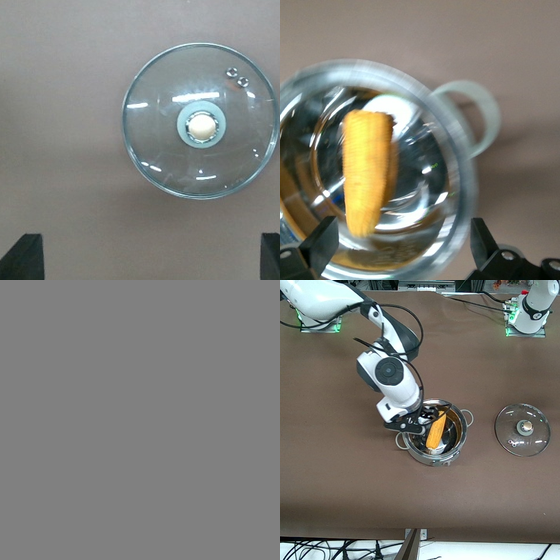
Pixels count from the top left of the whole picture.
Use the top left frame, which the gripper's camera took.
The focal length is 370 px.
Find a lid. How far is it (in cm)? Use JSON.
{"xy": [200, 121], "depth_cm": 50.3}
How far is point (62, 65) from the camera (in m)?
0.557
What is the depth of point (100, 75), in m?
0.557
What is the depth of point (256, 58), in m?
0.552
